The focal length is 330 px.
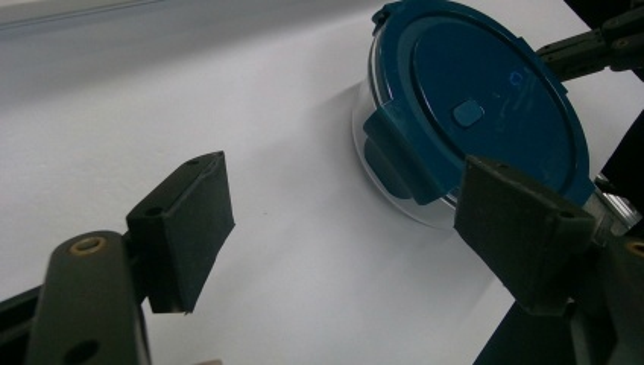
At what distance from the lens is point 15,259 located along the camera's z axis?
0.13 metres

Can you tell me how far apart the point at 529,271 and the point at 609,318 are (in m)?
0.02

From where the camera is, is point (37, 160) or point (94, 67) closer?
point (37, 160)

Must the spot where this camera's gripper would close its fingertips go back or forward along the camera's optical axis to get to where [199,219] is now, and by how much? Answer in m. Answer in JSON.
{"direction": "back", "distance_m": 0.021}

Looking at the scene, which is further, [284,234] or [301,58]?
[301,58]

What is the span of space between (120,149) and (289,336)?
0.13 meters

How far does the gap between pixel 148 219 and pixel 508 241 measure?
8.9 centimetres

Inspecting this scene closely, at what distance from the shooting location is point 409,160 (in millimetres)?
150

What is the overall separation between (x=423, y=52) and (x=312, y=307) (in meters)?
0.15

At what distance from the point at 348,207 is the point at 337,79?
100 mm

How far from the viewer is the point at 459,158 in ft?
0.52

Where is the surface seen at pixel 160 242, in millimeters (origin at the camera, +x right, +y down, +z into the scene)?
(-36, 13, 72)

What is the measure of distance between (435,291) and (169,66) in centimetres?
21.0

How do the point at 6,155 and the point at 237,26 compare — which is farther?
the point at 237,26

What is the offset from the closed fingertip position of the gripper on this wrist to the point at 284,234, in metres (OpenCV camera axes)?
(-0.025, 0.033, 0.072)

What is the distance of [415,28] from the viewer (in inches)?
7.31

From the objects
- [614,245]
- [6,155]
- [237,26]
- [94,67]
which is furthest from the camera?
[237,26]

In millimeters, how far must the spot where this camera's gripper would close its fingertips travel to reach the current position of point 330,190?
95

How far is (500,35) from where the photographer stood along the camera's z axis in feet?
0.70

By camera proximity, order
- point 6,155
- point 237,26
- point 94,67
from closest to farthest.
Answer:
point 6,155 → point 94,67 → point 237,26

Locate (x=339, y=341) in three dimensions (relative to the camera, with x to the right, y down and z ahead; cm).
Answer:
(0.9, 8.1, 16.8)

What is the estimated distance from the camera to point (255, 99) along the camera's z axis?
20.8 centimetres

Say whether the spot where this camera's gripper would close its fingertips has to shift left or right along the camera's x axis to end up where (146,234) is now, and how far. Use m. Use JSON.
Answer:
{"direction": "left", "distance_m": 0.043}

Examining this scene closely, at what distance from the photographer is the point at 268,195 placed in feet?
0.61

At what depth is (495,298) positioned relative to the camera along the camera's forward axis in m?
0.22

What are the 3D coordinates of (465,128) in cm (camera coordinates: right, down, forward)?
(7.2, -2.7, 16.4)

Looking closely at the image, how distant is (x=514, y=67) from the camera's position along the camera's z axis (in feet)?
0.68
